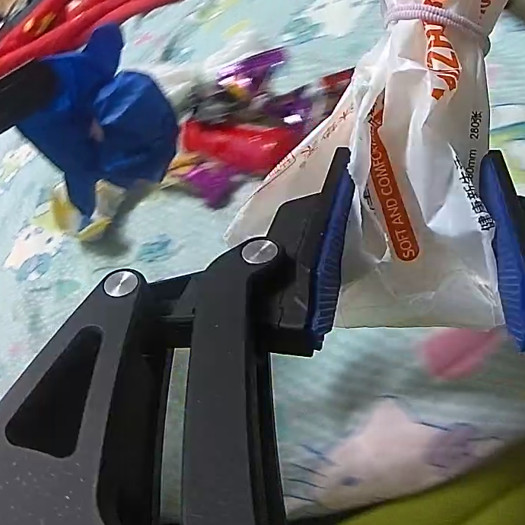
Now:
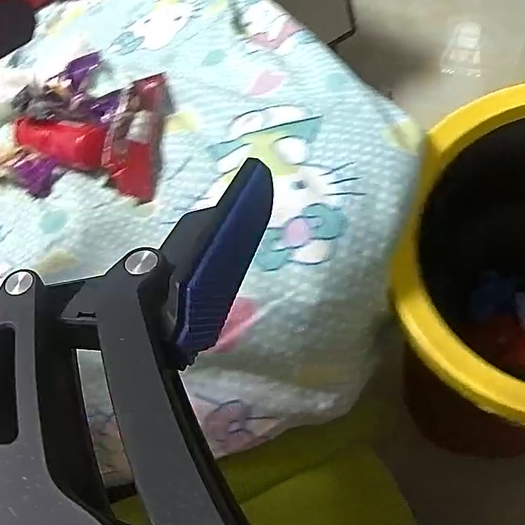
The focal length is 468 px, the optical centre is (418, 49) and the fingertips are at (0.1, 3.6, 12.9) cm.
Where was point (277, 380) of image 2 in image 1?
[506, 398]
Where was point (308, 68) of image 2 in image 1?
out of view
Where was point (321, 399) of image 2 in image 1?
out of view
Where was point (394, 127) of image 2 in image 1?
out of view
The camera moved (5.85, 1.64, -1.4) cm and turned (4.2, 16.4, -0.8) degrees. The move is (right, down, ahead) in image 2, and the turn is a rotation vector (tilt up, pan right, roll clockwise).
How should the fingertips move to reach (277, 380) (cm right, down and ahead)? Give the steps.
In image 1: (506, 398)
Lens distortion: too large to triangulate
Depth ≈ 17.5 cm
Right of the camera ≈ -6.8 cm
Down from the camera ≈ 15.8 cm
From the fingertips = (right, down, depth) − fingertips = (-6.8, 15.8, 17.5) − (0.1, 3.6, 12.9) = (-6.9, 12.2, 4.6) cm
If I closed now, would that point be between the fingertips? no
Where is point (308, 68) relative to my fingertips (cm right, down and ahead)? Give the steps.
In image 1: out of view, so can't triangulate
Depth ≈ 33.0 cm
Right of the camera ≈ -7.9 cm
Down from the camera ≈ 1.4 cm
From the fingertips = (right, down, depth) − fingertips = (-7.9, 1.4, 33.0) − (0.1, 3.6, 12.9) = (-8.0, -2.2, 20.1) cm
If I closed now, would that point be between the fingertips? no
